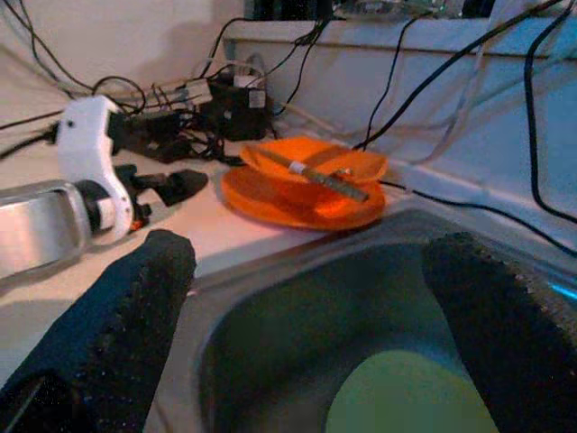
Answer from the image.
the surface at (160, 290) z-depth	7.9 cm.
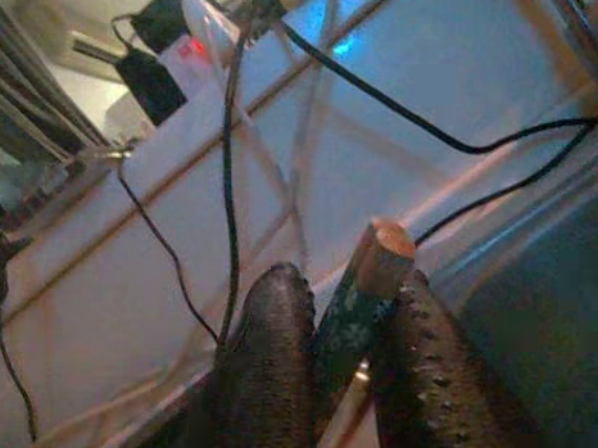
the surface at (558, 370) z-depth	34.0 cm.
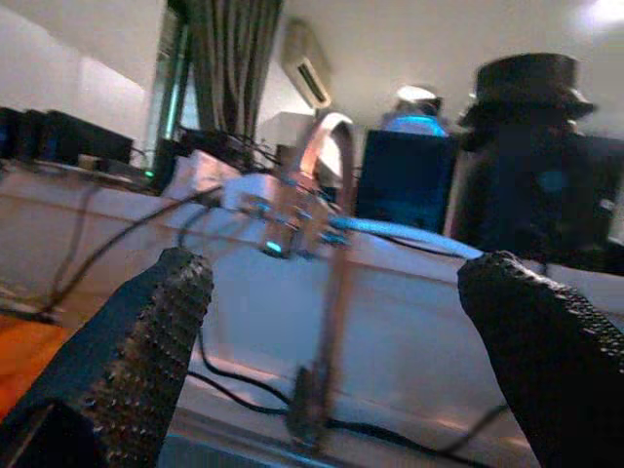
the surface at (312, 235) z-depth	22.1 cm.
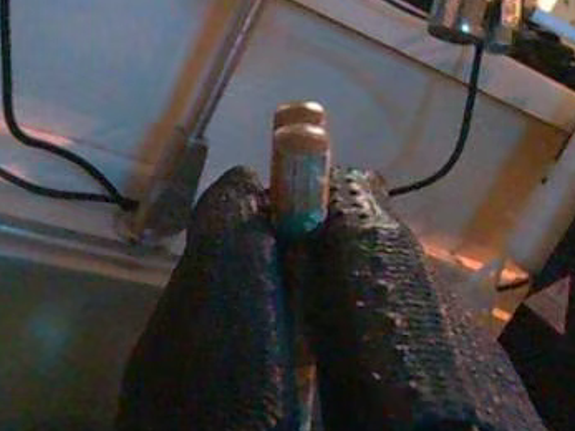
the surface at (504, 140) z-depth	64.3 cm.
